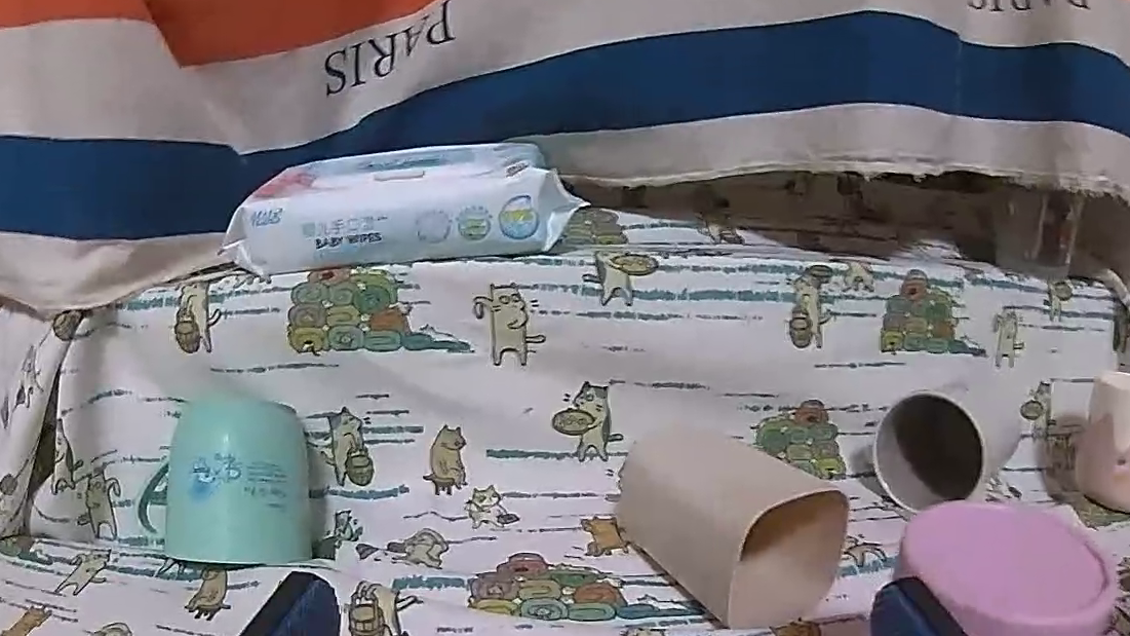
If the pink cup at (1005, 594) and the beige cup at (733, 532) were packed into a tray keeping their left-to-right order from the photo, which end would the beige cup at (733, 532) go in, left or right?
left
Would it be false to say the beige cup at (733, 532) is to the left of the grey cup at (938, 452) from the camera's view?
no
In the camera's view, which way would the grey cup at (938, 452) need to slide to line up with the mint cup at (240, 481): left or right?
left
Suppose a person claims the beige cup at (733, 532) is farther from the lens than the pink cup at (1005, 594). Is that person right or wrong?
right
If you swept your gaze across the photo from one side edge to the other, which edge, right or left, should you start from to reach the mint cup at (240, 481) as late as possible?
right
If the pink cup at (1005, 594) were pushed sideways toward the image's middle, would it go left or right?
left
